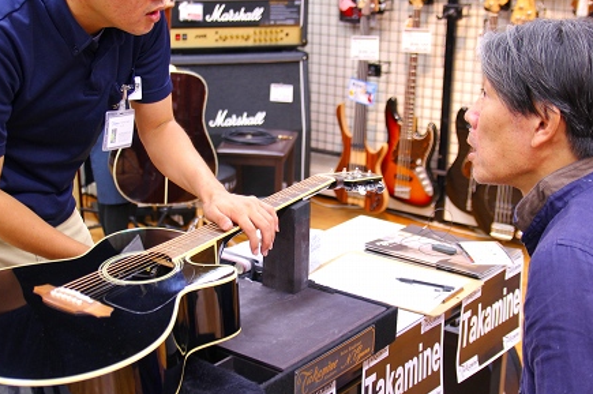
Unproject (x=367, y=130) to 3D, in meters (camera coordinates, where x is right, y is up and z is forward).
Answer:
(0.43, 0.41, 5.12)

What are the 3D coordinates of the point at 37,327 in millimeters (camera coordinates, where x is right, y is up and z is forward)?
(-400, -202, 1288)

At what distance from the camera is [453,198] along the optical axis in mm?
4757

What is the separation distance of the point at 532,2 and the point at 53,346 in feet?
11.8

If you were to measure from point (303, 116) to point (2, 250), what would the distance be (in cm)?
314

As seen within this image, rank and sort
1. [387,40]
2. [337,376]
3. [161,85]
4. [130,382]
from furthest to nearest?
[387,40] > [161,85] > [337,376] > [130,382]

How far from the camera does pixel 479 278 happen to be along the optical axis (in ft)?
6.95

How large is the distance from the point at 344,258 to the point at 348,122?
305 centimetres

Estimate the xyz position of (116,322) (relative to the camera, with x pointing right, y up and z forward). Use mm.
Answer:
(-281, -196, 1306)

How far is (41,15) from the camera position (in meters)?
1.56

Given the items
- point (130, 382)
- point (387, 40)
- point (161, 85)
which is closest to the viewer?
point (130, 382)

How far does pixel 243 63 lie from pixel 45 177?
2.99m

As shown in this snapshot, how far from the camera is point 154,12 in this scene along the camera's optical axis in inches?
62.7

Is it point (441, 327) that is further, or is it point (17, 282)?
point (441, 327)

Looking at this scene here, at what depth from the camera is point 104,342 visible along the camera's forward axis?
1250 millimetres

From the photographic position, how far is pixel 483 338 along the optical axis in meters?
2.26

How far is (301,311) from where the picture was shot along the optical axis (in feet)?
5.69

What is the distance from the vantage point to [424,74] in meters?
4.87

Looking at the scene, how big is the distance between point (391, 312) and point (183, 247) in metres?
0.46

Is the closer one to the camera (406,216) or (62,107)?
(62,107)

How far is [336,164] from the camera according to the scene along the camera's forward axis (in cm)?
532

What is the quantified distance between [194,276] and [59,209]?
0.45 meters

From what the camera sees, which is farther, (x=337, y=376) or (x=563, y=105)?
(x=337, y=376)
